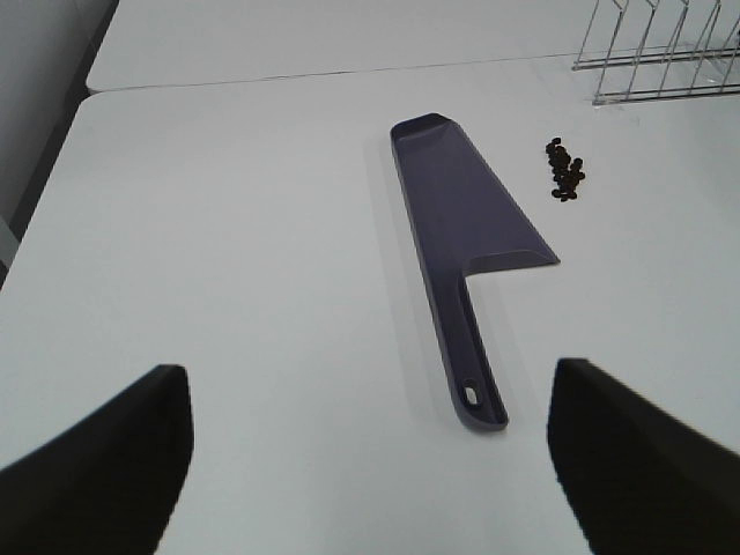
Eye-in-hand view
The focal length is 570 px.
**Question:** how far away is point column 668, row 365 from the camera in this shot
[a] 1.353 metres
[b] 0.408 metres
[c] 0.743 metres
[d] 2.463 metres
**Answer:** [b]

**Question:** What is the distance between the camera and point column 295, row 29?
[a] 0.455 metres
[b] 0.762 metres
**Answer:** [b]

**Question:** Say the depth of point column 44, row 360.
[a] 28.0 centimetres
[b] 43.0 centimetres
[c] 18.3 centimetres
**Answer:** [b]

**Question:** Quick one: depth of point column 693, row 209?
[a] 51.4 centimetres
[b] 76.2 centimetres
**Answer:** [a]

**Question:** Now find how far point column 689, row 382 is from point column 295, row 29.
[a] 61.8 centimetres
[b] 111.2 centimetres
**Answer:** [a]

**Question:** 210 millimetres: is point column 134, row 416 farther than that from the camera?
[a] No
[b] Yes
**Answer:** [a]

